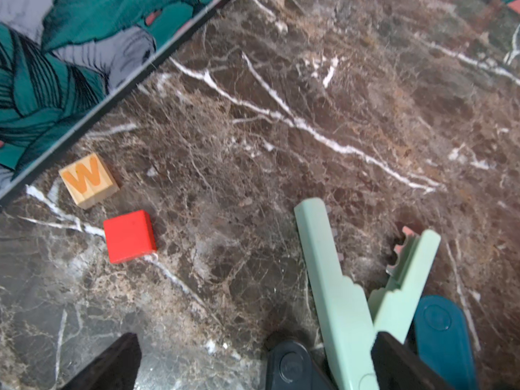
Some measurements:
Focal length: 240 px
**Which half of the picture would contain the red block at (130, 237), right or left, after a flip that keeps the left and right edges where they are?**
Left

**Splitting the image down the middle, would the right piece hold more or less of the red block at (130, 237) than the left piece?**
Less

